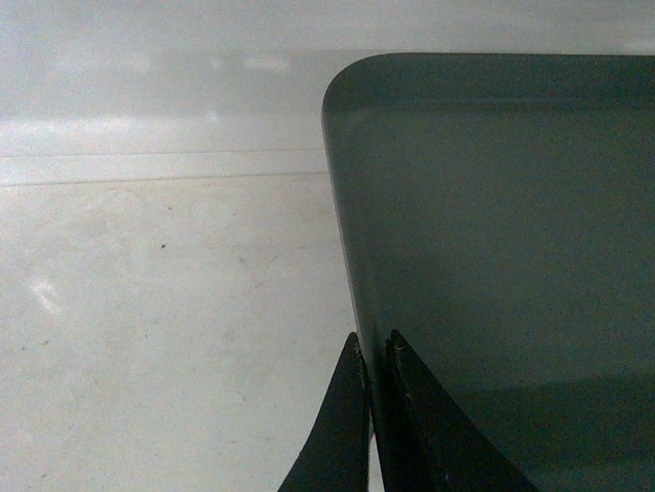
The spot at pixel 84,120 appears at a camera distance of 26.4 cm.
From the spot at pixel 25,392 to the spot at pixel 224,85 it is 20.1 cm.
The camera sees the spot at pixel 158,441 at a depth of 18.9 cm.
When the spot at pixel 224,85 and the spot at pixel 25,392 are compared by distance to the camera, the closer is the spot at pixel 25,392.
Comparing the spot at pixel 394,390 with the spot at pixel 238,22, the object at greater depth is the spot at pixel 238,22.
